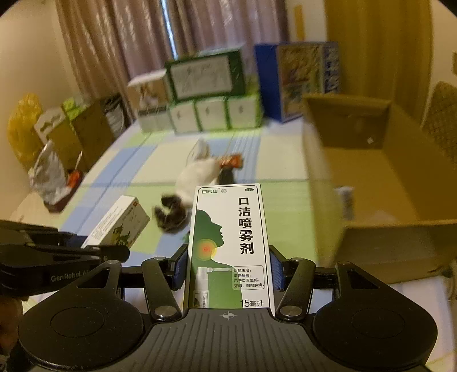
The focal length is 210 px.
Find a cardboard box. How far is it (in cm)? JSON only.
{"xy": [119, 227], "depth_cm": 20.0}
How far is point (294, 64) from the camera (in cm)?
46.9
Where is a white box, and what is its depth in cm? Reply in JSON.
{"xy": [211, 114], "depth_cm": 55.2}
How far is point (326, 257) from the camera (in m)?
0.211
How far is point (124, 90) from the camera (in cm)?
142.5
